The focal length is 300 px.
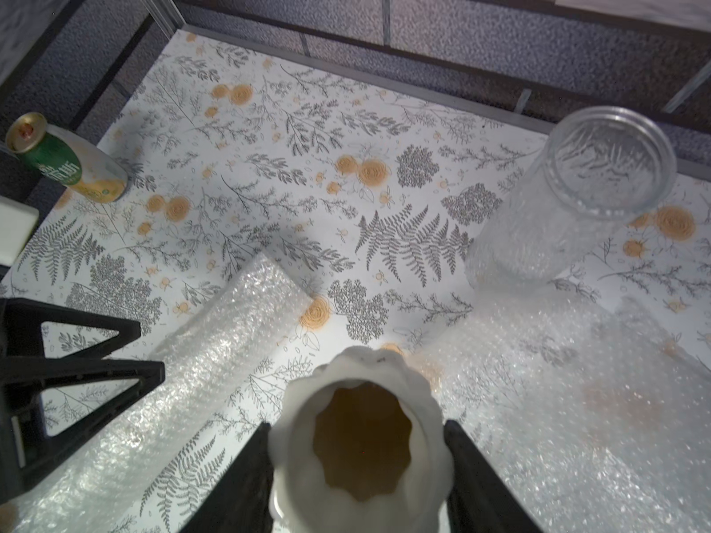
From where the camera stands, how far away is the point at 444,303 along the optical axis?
0.355 m

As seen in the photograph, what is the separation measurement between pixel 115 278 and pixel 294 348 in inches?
11.28

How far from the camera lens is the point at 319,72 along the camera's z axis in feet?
1.575

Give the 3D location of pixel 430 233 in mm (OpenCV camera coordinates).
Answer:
(96, -39, 381)

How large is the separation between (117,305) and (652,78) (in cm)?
70.7

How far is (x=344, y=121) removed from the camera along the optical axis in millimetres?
448

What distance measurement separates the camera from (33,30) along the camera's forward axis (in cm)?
43.7

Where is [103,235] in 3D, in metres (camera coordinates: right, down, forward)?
(-0.379, -0.044, 0.449)

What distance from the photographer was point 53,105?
0.482 metres

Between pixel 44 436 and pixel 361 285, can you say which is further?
pixel 361 285

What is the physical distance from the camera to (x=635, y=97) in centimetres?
35.4

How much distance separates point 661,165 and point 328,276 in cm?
30.6

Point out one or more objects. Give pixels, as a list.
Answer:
- clear glass jar (572, 208)
- white vase (355, 364)

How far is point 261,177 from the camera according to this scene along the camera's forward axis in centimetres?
44.0

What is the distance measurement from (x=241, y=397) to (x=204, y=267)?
0.561 ft

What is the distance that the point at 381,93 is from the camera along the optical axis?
1.477 feet

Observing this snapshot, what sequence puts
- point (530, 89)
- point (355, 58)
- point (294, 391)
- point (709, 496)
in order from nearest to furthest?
point (294, 391) < point (709, 496) < point (530, 89) < point (355, 58)

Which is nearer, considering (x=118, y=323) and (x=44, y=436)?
(x=44, y=436)
